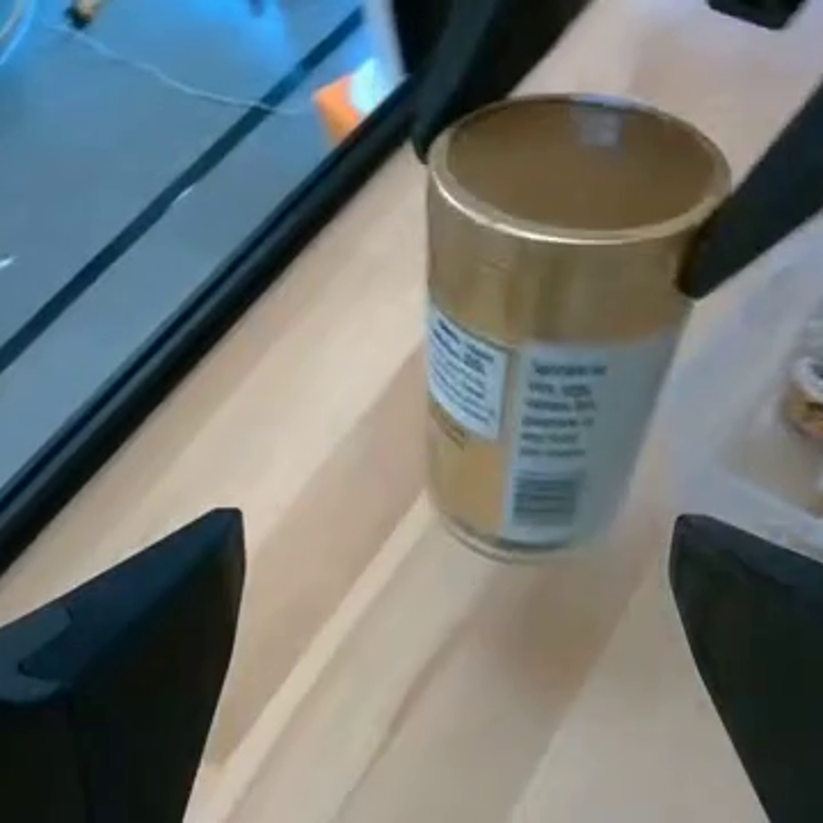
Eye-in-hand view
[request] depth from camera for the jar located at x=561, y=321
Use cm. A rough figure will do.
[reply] about 14 centimetres
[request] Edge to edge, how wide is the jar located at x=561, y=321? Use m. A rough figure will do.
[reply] about 0.05 metres
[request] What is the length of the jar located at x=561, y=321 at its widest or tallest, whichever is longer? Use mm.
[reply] about 112 millimetres
